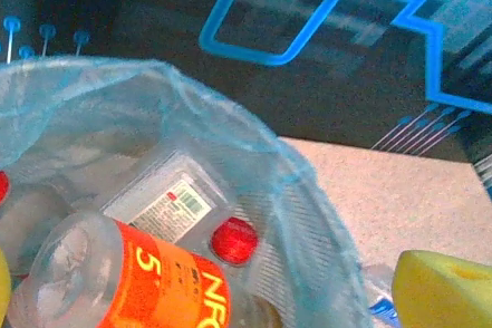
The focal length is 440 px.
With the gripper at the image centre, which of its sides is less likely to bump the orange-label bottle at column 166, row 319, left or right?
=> right
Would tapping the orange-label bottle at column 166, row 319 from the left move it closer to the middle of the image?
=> yes
